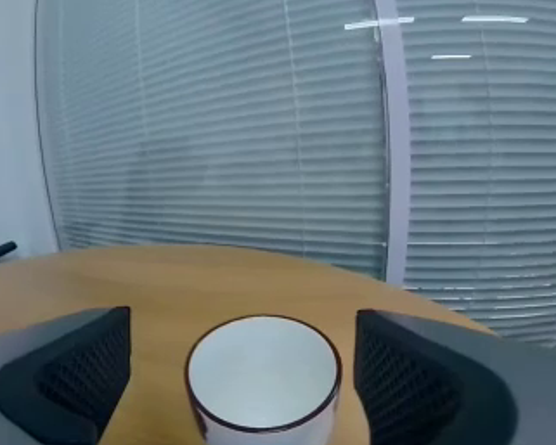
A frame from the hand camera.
the point at column 226, row 142 further than 0.3 m from cam
Answer yes or no.
Yes
dist the point at column 226, row 142 to the point at column 148, row 373? Answer in a sentence.
Between the point at column 226, row 142 and the point at column 148, row 373, the distance is 0.419 m.
For this photo, is the point at column 148, row 373 or the point at column 319, row 220 closer to the camera? Answer in a sentence.
Checking the point at column 148, row 373 against the point at column 319, row 220, the one with less depth is the point at column 148, row 373.
What's the distance to the point at column 213, row 16 from the camera position? Answer in a sentence.
The image puts the point at column 213, row 16 at a depth of 0.423 m.
Which has more distance from the camera: the point at column 144, row 399 or the point at column 200, row 132? Answer in a sentence.
When the point at column 200, row 132 and the point at column 144, row 399 are compared by camera distance, the farther is the point at column 200, row 132.
